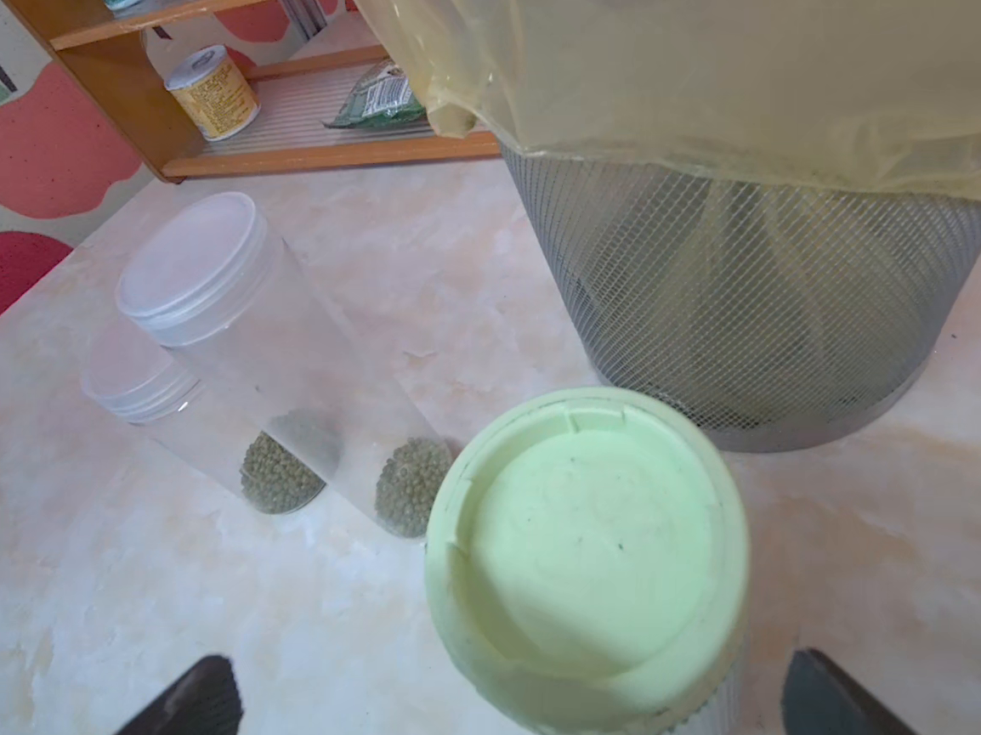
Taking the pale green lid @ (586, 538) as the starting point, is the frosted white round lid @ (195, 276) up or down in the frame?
up
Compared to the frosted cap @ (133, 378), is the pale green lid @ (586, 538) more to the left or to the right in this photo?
right
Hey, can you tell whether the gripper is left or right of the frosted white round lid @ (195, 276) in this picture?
right
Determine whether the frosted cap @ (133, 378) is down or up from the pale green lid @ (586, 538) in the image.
up
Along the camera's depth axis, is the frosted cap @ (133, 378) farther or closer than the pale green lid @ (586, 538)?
farther
